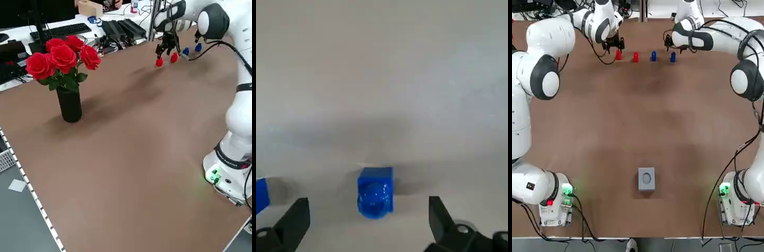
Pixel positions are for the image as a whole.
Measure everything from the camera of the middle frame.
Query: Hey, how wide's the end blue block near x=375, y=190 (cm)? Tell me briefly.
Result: To grasp the end blue block near x=375, y=190, the gripper must open about 3.2 centimetres.
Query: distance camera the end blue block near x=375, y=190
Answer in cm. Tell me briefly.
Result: From the lens, the end blue block near x=375, y=190 is about 17.7 centimetres away.
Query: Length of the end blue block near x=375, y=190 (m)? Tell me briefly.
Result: Measured along its longest side, the end blue block near x=375, y=190 is about 0.051 metres.
